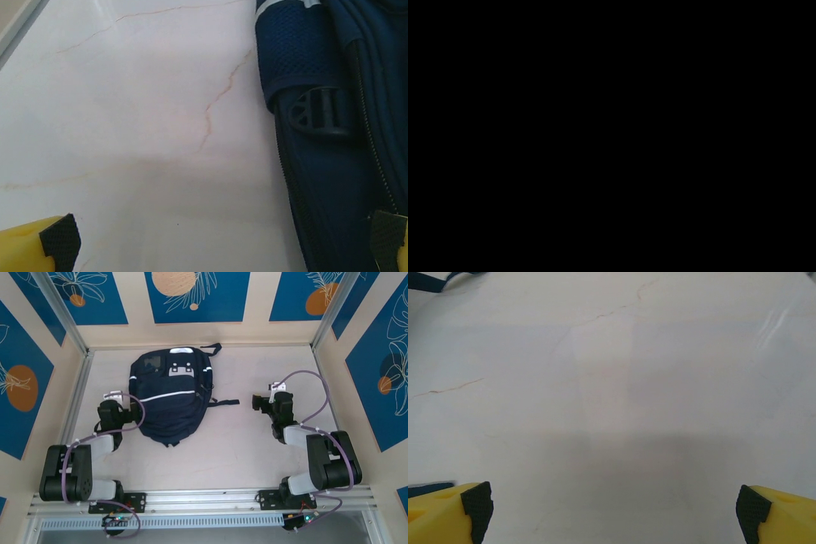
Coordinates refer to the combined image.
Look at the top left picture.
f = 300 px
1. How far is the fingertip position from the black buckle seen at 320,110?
roughly 94 mm
